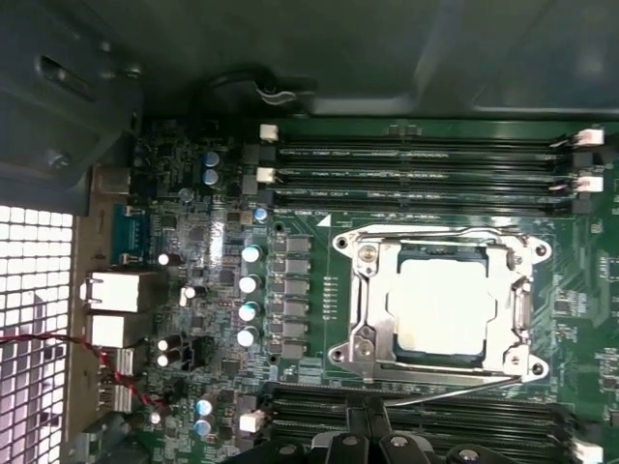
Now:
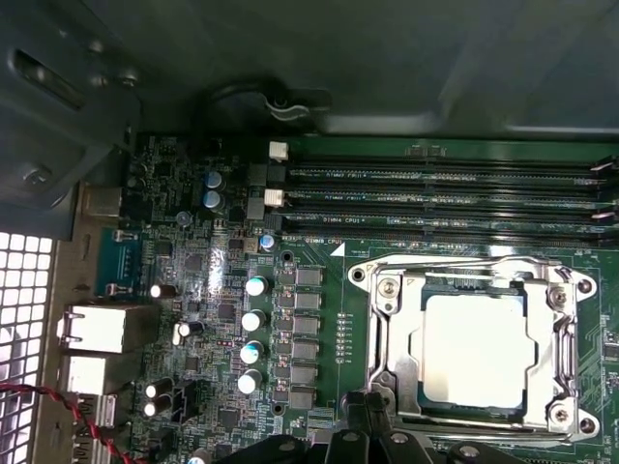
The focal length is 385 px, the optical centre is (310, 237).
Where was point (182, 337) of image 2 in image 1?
[188, 299]
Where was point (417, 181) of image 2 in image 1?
[394, 158]
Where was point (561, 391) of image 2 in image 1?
[516, 340]
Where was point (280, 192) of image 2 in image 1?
[271, 170]
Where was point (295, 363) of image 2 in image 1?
[287, 320]
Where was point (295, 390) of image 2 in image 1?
[288, 342]
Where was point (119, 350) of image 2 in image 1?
[135, 310]
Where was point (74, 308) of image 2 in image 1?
[94, 274]
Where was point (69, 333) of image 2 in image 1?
[90, 296]
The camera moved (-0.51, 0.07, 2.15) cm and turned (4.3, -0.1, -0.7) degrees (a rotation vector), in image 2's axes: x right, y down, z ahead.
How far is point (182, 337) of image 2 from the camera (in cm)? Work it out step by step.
Match in image 1: (188, 299)
Lens distortion: small
Corrected for the turn = (188, 299) rotated by (-4.3, 0.1, 0.7) degrees = (186, 327)
Shift in y = 327 - 337 = -10 px
Pixels from centre = 327 - 237 = 90 px
Depth = (focal length * move down - pixels from centre * move ahead) / shift = (385 * 0.07 - 90 * 2.15) / (-10) = (26.95 - 193.5) / (-10) = -166.55 / (-10) = 16.7 cm
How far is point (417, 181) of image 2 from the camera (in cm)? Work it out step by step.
Match in image 1: (394, 158)
Lens distortion: small
Corrected for the turn = (394, 158) rotated by (-4.3, 0.1, 0.7) degrees = (394, 189)
Shift in x = 394 - 417 = -23 px
Pixels from centre = 394 - 310 = 84 px
Depth = (focal length * move right - pixels from centre * move ahead) / shift = (385 * (-0.51) - 84 * 2.15) / (-23) = (-196.35 - 180.6) / (-23) = -376.95 / (-23) = 16.4 cm
